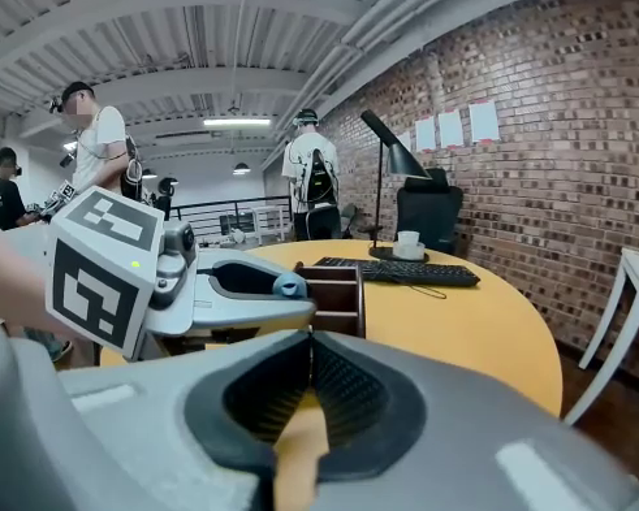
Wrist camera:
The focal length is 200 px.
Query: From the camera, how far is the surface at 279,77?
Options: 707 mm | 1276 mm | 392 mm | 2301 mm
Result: 2301 mm
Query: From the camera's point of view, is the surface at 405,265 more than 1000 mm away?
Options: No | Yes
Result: No
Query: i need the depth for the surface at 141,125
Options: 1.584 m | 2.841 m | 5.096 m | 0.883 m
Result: 2.841 m
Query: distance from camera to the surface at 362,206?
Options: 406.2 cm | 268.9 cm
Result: 268.9 cm
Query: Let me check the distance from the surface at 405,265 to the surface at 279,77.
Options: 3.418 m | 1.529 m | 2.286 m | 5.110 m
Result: 3.418 m
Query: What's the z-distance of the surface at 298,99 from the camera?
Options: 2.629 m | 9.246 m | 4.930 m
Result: 2.629 m
